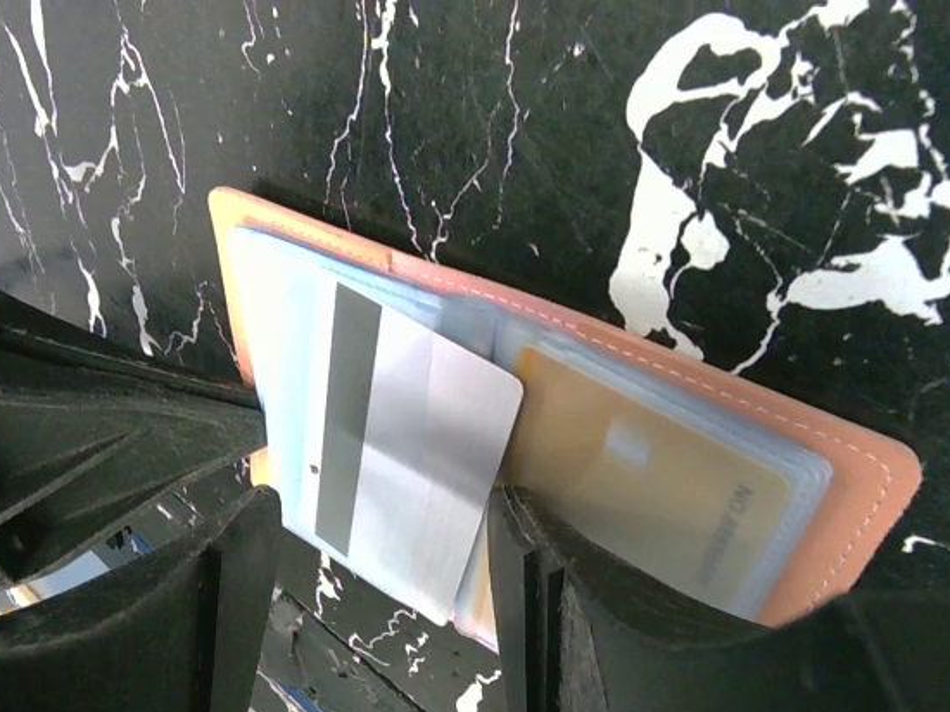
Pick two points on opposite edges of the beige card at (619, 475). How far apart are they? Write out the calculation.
Actual span ≈ 5.0 cm
Edge pixels: (517, 424), (766, 549)
Apparent span = √((766 - 517)² + (549 - 424)²) = 279 px
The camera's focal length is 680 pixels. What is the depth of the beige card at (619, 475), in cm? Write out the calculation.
Depth = focal length × actual span / apparent span = 680 × 5.0 / 279 = 12.2 cm
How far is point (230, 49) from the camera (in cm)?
15.3
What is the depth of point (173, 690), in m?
0.087
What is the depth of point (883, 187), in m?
0.088
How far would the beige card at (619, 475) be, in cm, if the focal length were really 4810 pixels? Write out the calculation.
Depth = focal length × actual span / apparent span = 4810 × 5.0 / 279 = 86.2 cm
